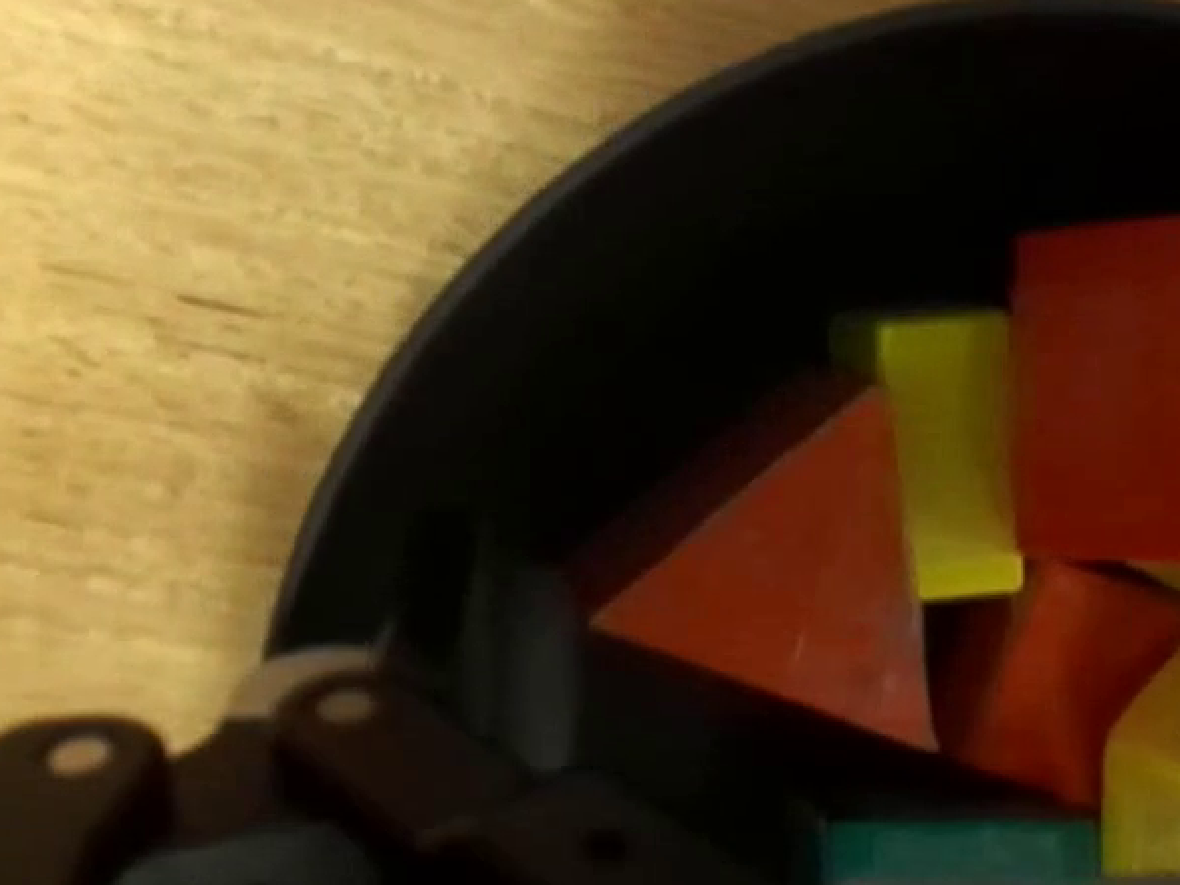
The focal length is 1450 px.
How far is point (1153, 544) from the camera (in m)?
0.175
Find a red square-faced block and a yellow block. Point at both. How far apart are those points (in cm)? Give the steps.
Red square-faced block: pixel (1175, 310), depth ≈ 17.3 cm
Yellow block: pixel (937, 356), depth ≈ 19.2 cm
Difference in the image plane ≈ 2.5 cm
Depth difference = 19.2 - 17.3 = 1.9 cm
Distance = sqrt(difference in the image plane^2 + depth difference^2) = sqrt(2.5^2 + 1.9^2) = 3.1 cm
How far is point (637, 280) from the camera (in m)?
0.182
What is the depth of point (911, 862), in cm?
19.6
